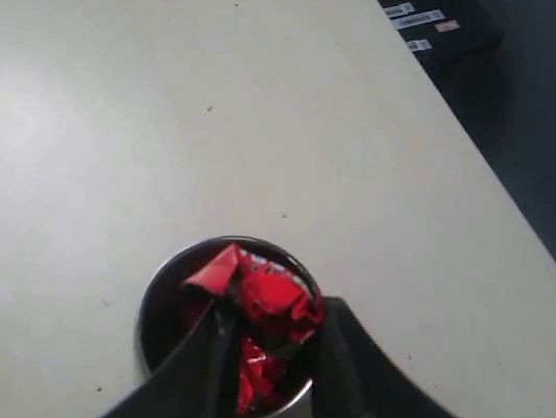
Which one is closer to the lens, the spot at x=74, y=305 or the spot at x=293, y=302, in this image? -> The spot at x=74, y=305 and the spot at x=293, y=302 differ in depth, and the closer of them is the spot at x=293, y=302.
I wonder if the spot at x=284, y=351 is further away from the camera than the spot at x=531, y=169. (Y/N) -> N
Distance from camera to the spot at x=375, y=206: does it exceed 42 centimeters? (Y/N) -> N
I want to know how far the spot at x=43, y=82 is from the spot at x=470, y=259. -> distance from the spot at x=43, y=82 to the spot at x=470, y=259 is roughly 26.9 centimeters
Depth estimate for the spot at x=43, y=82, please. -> The spot at x=43, y=82 is at a depth of 31.0 centimeters.
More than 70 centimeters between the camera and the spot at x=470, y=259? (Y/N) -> N
